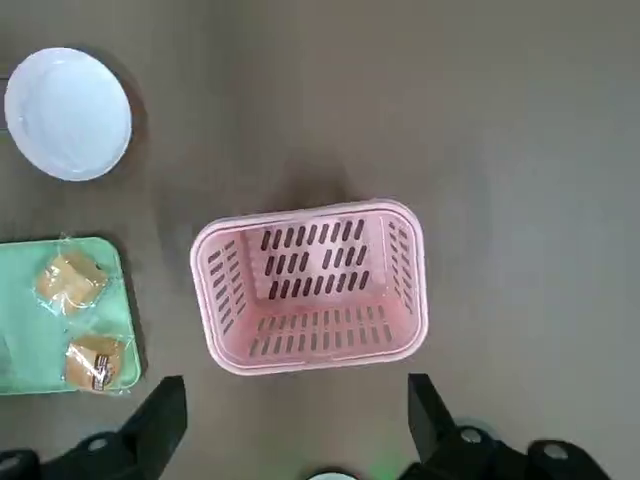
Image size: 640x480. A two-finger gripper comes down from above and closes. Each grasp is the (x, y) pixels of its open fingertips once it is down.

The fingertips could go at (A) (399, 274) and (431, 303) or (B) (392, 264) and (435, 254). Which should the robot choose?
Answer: B

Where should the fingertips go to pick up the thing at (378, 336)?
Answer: [[300, 198], [304, 226]]

